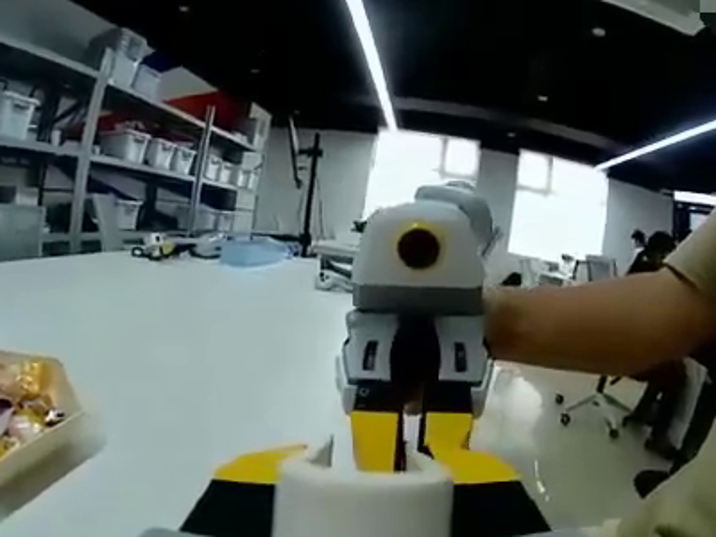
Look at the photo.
**Question:** Estimate the camera's range to the spot at column 262, row 351. (in cm)
**Answer:** Around 53 centimeters

**Question:** Report the depth value at the spot at column 536, row 126. (in cm)
**Answer:** Around 439 centimeters

**Question:** Please report how much more distance separates the camera from the spot at column 217, row 97 than from the spot at column 115, row 108. (in cm)
**Answer:** Around 155 centimeters

**Question:** Which is nearer to the camera, would you say: the spot at column 566, row 230 or the spot at column 204, row 487?
**Answer:** The spot at column 204, row 487

**Question:** So how far away from us is the spot at column 133, row 43 in this picture (cm)?
**Answer:** Around 210 centimeters

